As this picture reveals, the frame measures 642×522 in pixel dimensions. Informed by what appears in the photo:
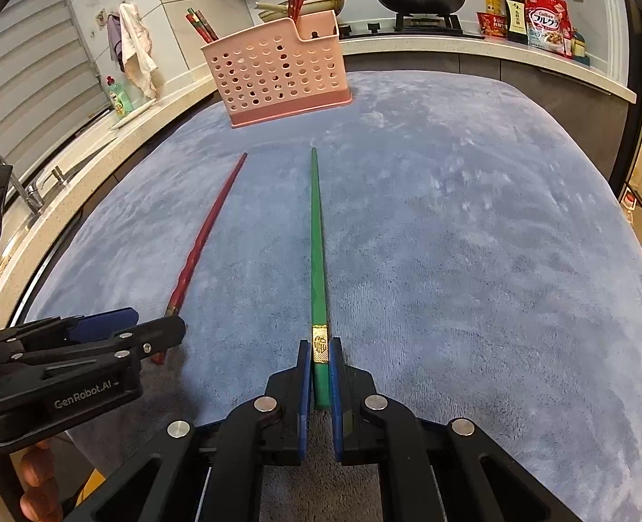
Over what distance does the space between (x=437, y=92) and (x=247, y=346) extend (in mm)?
420

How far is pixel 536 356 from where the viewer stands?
0.103 m

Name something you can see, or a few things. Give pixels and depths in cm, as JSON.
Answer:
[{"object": "green chopstick", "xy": [318, 256], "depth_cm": 16.8}]

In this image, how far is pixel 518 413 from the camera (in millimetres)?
90

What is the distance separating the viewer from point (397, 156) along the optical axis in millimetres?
232

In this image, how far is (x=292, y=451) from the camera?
6.1 cm

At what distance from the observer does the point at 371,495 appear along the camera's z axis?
8.4 centimetres

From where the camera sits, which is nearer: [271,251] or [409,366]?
[409,366]

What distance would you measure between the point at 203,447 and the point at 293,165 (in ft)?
0.795

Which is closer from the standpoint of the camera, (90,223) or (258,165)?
(258,165)

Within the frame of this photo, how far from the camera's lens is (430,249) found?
0.160m

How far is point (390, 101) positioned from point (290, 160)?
18.6 cm

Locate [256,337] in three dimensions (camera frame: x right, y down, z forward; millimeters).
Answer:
(-35, 42, 147)

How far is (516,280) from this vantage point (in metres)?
0.133

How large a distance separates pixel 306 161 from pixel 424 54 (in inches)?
24.27

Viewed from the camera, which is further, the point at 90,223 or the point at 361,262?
the point at 90,223

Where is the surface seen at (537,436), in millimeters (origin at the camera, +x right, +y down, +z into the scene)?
(99, 77, 79)

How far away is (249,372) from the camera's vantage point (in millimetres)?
134
